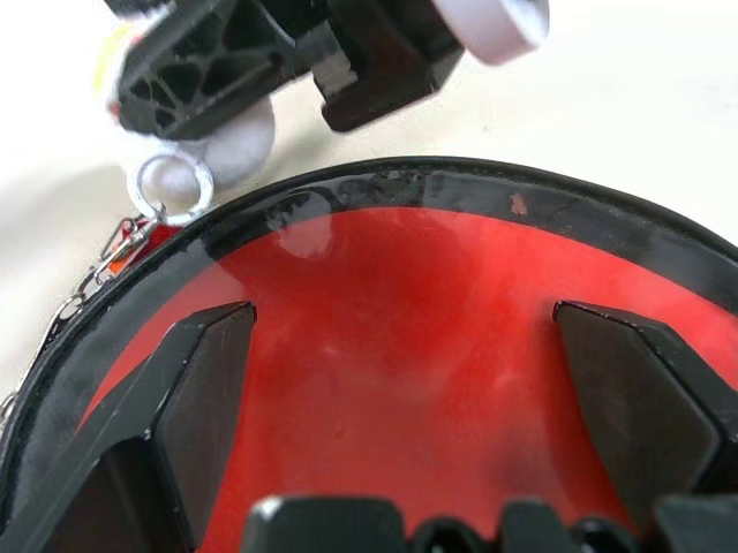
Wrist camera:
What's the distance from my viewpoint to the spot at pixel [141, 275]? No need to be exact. 0.12 m from the camera.
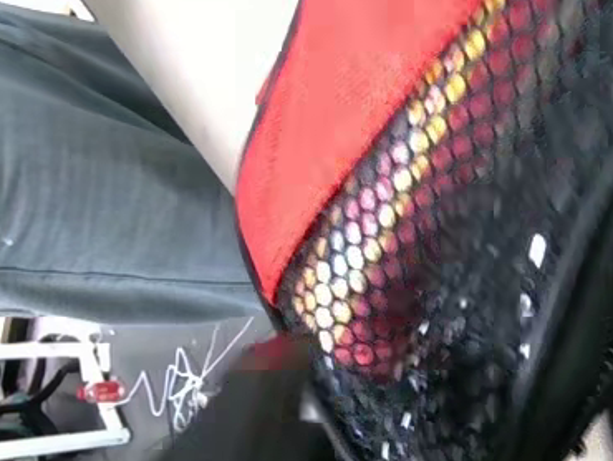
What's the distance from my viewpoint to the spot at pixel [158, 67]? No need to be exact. 0.26 m from the camera.
